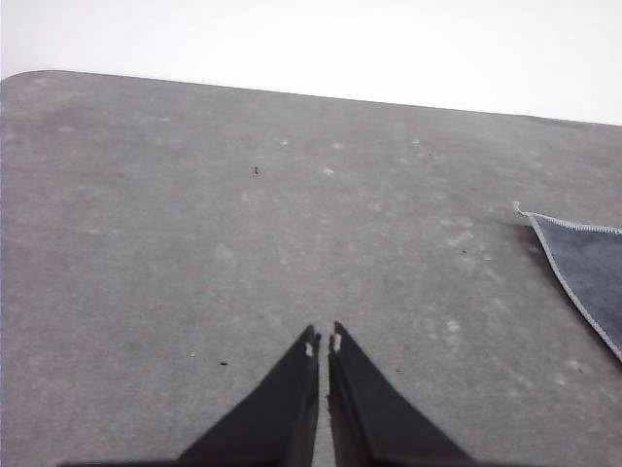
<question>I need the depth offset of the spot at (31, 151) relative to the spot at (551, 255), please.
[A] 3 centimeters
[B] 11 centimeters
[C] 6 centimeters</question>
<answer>C</answer>
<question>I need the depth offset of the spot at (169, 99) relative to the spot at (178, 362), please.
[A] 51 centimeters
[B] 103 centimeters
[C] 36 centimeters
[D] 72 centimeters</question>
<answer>C</answer>
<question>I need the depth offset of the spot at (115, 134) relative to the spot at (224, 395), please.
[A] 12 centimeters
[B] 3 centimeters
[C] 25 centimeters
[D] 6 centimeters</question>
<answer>C</answer>
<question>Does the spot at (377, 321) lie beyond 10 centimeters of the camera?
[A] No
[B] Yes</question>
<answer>B</answer>
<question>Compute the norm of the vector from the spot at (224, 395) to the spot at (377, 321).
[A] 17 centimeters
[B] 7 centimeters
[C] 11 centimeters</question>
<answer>C</answer>
